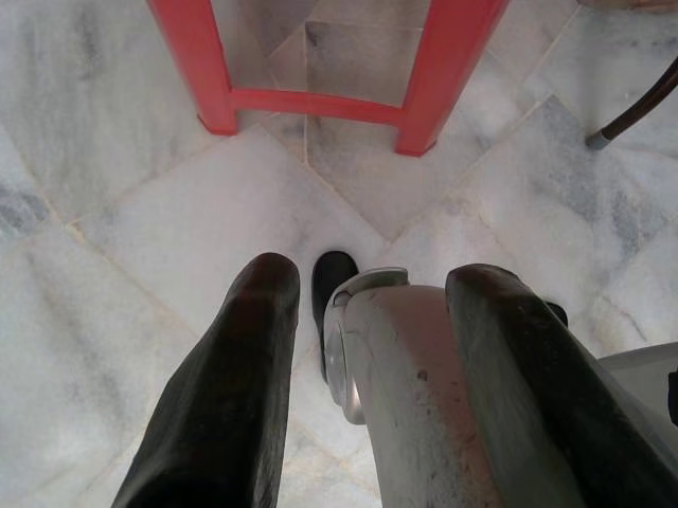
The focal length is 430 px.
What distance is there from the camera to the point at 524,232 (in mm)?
649

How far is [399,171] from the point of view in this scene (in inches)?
25.04

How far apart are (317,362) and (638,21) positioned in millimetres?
713

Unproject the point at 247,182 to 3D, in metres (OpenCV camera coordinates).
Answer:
(-0.136, -0.105, 0.623)

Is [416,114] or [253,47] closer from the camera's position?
[416,114]

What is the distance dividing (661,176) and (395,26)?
46.7 centimetres

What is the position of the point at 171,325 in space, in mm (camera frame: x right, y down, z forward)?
(-245, 100, 620)

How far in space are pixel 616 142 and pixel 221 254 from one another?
619 mm

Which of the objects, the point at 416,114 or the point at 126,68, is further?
the point at 126,68

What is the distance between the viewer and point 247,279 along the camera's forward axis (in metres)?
0.087

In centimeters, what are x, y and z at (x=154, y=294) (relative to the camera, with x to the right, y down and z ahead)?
(-26.9, 5.6, 61.8)

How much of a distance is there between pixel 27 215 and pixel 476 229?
25.61 inches

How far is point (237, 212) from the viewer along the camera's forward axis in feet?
2.043

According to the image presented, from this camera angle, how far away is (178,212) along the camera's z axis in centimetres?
61.9

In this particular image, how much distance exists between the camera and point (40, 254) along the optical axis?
24.09 inches

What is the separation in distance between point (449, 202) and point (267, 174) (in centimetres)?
27.1

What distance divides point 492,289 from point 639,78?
76.9 centimetres

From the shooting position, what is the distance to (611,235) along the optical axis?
0.656 metres

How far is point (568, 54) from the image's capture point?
65.0 cm

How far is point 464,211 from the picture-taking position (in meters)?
0.643

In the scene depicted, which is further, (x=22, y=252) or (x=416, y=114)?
(x=22, y=252)
